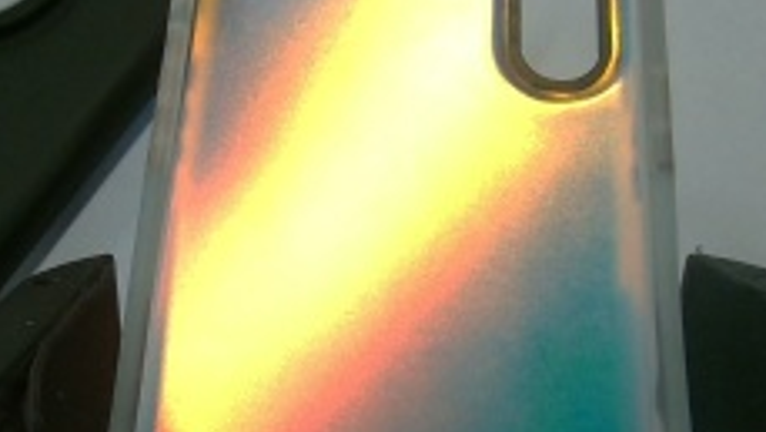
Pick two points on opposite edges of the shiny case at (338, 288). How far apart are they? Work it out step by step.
Real size ≈ 6.5 cm
Endpoints: (132, 288), (677, 288)
Apparent size = 677 − 132 = 545 px
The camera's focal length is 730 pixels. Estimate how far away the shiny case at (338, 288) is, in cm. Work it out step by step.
Distance from the camera = focal length × real size ÷ apparent size = 730 × 6.5 ÷ 545 = 8.7 cm
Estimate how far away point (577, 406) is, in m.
0.082
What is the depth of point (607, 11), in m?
0.094
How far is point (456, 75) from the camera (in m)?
0.093
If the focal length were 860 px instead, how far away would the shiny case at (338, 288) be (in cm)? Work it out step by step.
Distance from the camera = focal length × real size ÷ apparent size = 860 × 6.5 ÷ 545 = 10.3 cm
